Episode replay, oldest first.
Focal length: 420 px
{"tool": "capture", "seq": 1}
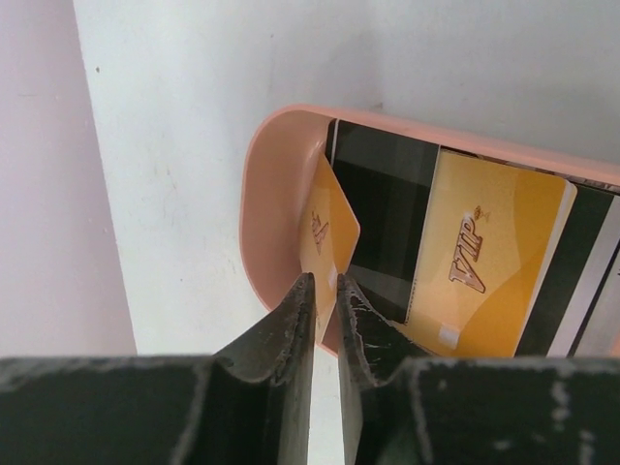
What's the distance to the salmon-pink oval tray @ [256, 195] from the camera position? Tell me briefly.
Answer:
Roughly 19.8 centimeters from the viewpoint.
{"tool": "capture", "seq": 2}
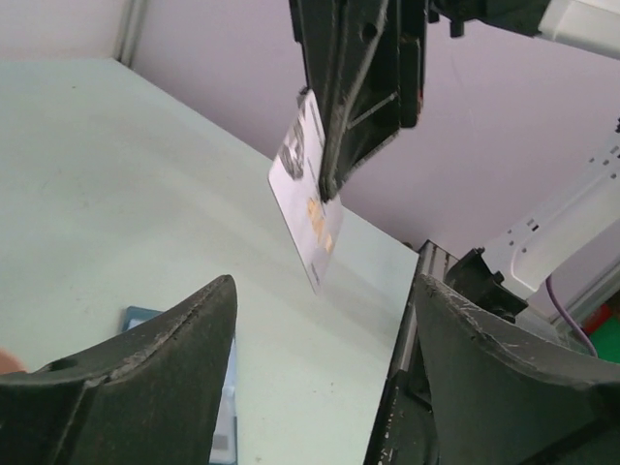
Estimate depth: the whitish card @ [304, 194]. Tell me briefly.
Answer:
The whitish card @ [304, 194] sits about 18.1 centimeters away.
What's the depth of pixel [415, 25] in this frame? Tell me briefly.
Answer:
It's roughly 22.5 centimeters from the lens.
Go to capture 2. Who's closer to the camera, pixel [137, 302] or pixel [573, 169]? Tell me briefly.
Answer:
It looks like pixel [137, 302] is nearer.
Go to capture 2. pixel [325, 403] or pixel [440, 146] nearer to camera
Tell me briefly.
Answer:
Pixel [325, 403] is the nearer one.
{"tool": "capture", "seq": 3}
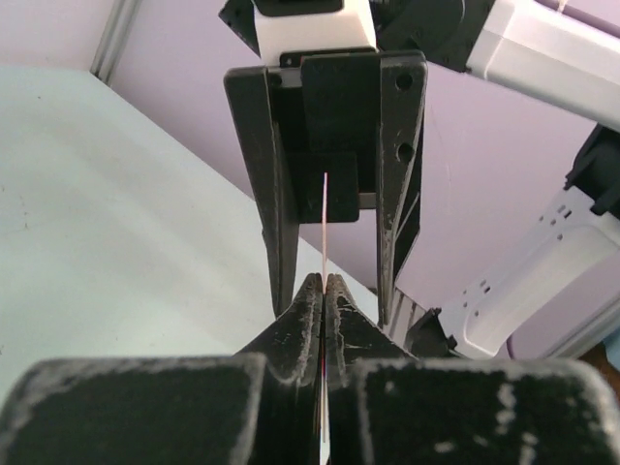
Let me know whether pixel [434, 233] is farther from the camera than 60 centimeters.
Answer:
Yes
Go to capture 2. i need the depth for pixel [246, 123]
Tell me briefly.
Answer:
That's 84.5 centimeters.
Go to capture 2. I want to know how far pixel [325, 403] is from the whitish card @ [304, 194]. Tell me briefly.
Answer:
Around 29.8 centimeters.
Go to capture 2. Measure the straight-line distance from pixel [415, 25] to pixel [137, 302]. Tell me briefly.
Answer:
I'd say 34.1 centimeters.
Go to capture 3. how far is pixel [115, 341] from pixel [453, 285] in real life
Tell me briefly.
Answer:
Looks like 58.7 centimeters.
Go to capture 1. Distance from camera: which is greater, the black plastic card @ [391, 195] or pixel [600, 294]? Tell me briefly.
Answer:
The black plastic card @ [391, 195] is further away.
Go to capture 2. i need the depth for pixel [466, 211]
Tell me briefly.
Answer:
It's roughly 77.6 centimeters from the lens.
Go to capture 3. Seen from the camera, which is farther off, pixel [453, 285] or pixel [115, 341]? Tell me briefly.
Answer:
Pixel [453, 285].
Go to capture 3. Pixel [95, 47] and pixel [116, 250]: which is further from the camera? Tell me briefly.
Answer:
Pixel [95, 47], I'd say.
